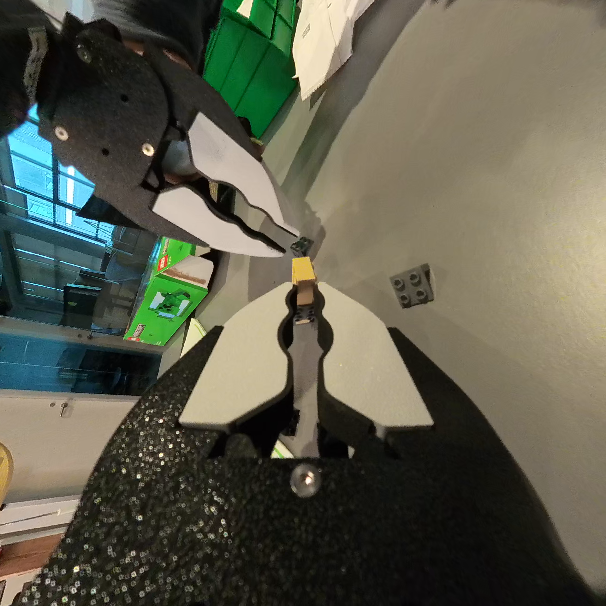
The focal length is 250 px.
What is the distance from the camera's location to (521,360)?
0.086 meters

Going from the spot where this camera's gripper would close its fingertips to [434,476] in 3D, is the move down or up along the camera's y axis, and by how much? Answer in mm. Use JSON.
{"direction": "down", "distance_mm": 46}

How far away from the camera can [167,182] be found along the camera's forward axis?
171 millimetres

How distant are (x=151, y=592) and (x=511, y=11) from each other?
9.35 inches

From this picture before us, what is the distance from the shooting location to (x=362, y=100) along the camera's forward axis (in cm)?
20.5

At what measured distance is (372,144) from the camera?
0.179 m

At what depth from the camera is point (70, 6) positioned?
2695mm

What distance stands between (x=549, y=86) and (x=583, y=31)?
20 millimetres

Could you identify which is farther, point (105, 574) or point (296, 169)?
point (296, 169)

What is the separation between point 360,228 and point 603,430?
13.5 cm

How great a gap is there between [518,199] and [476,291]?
0.039m

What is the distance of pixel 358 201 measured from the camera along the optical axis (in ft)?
0.574

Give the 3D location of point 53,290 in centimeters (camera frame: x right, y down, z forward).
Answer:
(-445.6, -21.7, 453.5)

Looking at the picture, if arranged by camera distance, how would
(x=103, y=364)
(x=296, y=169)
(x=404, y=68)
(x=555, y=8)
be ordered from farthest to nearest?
(x=103, y=364) > (x=296, y=169) > (x=404, y=68) > (x=555, y=8)

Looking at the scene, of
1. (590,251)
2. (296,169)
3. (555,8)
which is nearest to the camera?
(590,251)

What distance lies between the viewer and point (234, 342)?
88 mm

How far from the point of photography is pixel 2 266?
13.515 feet

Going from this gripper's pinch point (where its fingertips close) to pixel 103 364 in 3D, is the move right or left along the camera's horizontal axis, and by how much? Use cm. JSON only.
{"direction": "left", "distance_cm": 257.2}

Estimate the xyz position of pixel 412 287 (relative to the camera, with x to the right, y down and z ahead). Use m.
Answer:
(0.051, -0.007, 0.119)

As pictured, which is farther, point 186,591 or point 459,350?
point 459,350

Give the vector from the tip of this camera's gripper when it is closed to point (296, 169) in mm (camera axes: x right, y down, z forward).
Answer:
(-8, -132, 125)

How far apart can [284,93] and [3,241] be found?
6.201m

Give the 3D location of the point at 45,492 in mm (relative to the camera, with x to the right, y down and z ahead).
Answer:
(-2524, 1853, 2490)

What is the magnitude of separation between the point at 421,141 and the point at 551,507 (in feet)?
0.549

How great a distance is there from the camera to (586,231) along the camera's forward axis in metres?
0.082

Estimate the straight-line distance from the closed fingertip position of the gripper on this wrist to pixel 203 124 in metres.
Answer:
0.109

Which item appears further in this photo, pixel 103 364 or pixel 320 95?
pixel 103 364
